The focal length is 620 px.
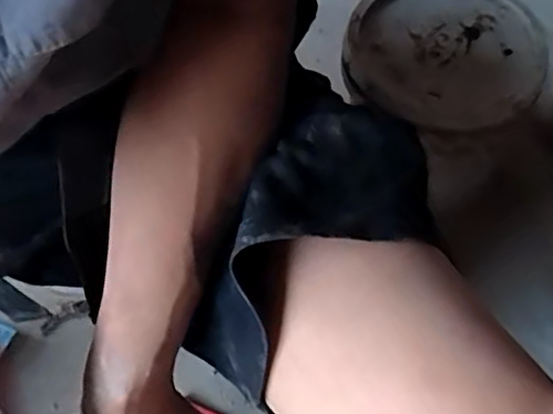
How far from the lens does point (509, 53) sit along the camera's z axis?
1.847ft

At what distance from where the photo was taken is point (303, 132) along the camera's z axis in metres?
0.36

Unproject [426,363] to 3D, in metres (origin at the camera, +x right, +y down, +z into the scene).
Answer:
(0.072, 0.075, 0.296)

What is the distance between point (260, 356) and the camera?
13.50 inches

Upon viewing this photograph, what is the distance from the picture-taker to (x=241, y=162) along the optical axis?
349 millimetres

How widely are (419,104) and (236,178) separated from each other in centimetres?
24.3

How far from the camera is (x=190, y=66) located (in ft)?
1.09

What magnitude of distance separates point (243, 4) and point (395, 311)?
17.3cm

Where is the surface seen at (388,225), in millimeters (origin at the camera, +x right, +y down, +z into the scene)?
(63, 10, 343)

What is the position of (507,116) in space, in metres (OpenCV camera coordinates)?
(0.192, -0.075, 0.496)

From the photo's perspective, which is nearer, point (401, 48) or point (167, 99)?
point (167, 99)

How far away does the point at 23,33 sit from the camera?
0.22 metres

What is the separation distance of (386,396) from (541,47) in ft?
1.27

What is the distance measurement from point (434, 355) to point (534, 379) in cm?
5.1

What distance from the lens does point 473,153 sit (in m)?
0.57

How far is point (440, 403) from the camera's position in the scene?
28.8 centimetres

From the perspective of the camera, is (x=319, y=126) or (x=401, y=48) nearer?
(x=319, y=126)

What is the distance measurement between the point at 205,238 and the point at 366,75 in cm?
27.3

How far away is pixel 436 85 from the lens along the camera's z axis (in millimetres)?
540
